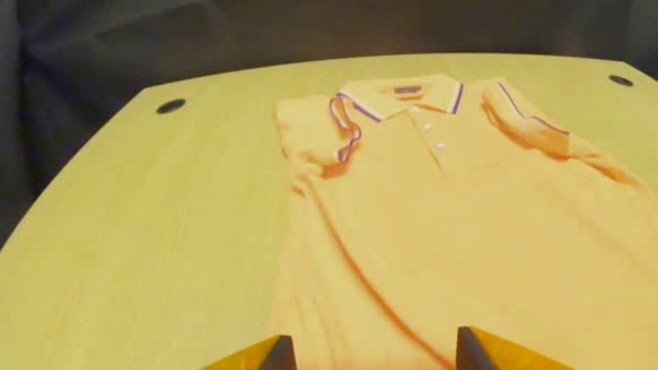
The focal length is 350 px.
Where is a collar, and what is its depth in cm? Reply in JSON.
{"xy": [385, 95], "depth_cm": 47.0}
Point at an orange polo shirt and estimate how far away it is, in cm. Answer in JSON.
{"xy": [473, 221], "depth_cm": 27.8}
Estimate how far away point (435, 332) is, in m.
0.197
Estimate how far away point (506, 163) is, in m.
0.335
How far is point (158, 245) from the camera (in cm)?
27.7
